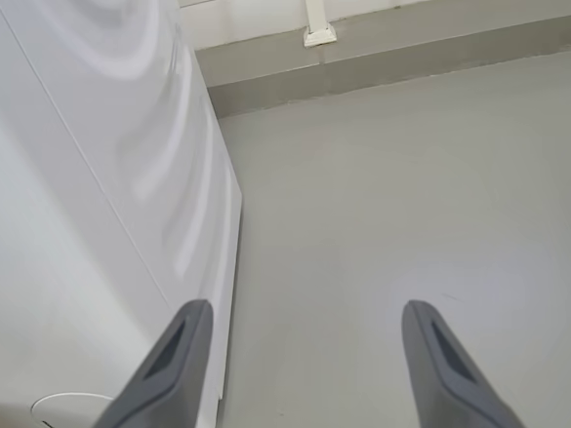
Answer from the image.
Operator: Using depth, how far is the spot at pixel (339, 251) from the spot at pixel (51, 361)?
Robot: 39.2 cm
Operator: How much more distant than the spot at pixel (457, 279) is the spot at pixel (265, 114)?
Robot: 47.6 cm
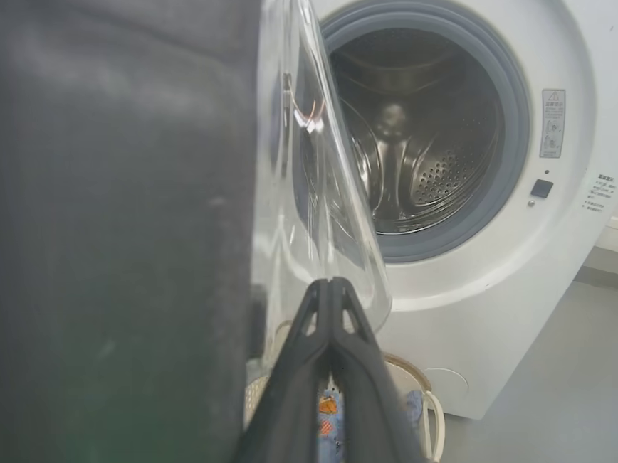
Operator: Using depth, how far is the spot at pixel (507, 439) from the spot at pixel (593, 311)?
Robot: 71.2 cm
Operator: How much more distant than the spot at pixel (507, 439) is the spot at pixel (593, 311)?
Robot: 43.2 cm
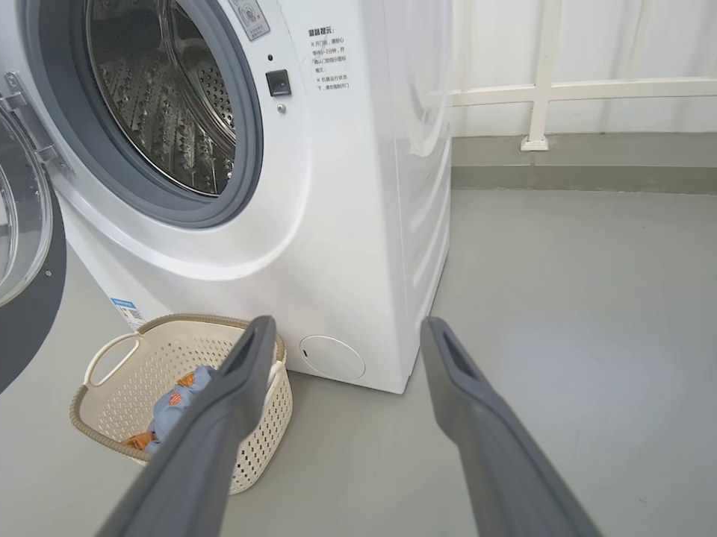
Operator: Using depth, how far is the spot at pixel (287, 459) from the spot at pixel (644, 61)?
Robot: 121.8 cm
Operator: How much more distant than the spot at pixel (332, 230) is the spot at pixel (142, 309)?
Robot: 25.8 cm
